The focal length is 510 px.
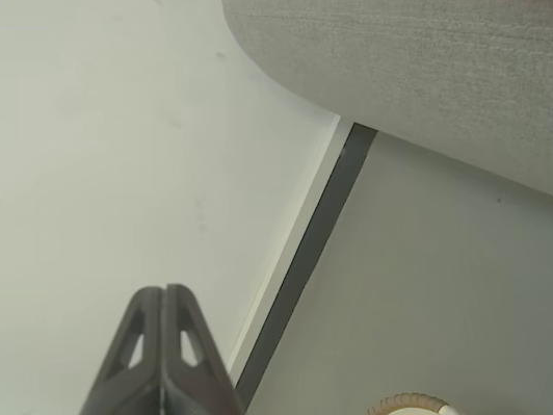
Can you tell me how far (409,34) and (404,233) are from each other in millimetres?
408

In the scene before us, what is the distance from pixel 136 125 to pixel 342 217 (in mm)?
312

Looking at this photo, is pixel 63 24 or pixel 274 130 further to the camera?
pixel 274 130

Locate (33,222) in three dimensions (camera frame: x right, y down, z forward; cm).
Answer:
(-29.2, 1.4, 58.3)

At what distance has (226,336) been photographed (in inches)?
29.44

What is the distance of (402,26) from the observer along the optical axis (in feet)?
0.870

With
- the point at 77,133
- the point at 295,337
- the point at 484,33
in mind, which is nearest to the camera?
the point at 484,33

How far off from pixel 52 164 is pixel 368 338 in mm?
437

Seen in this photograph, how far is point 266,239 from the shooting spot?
28.75 inches

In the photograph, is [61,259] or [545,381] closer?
[545,381]

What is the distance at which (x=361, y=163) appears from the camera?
2.441ft

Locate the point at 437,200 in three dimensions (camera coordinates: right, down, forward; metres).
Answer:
(0.179, -0.005, 0.625)

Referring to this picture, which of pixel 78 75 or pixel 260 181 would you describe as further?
pixel 260 181

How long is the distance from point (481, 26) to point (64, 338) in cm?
60.3

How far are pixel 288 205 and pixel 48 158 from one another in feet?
1.069

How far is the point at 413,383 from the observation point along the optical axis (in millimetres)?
568

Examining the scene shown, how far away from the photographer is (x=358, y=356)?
0.646 m

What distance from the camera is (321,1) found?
12.45 inches

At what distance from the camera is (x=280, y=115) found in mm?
686

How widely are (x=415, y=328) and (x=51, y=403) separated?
49.9 cm

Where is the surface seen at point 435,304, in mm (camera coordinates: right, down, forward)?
(171, 107, 584)

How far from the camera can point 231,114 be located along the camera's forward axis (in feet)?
2.155

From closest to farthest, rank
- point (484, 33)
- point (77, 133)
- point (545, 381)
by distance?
point (484, 33)
point (545, 381)
point (77, 133)
